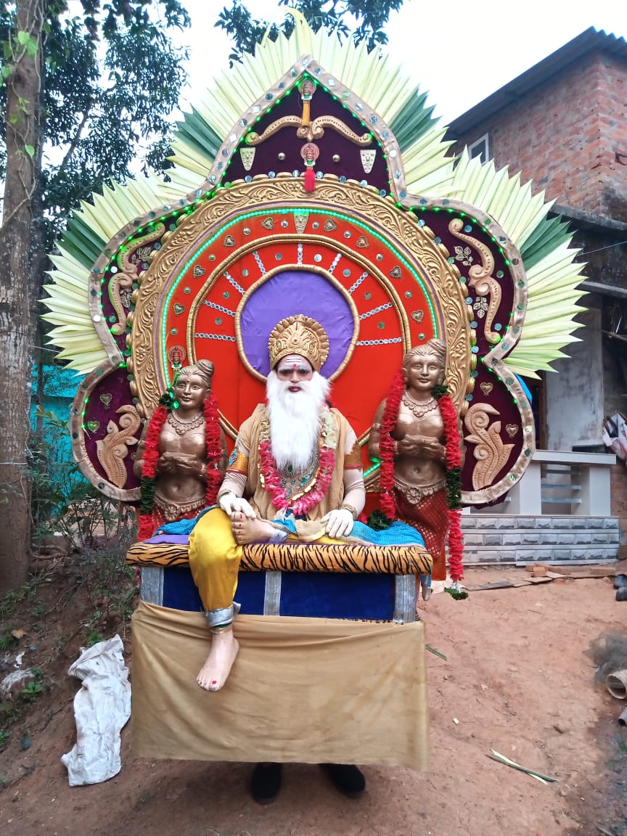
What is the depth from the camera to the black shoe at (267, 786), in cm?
266.4
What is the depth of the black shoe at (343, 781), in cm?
270.7
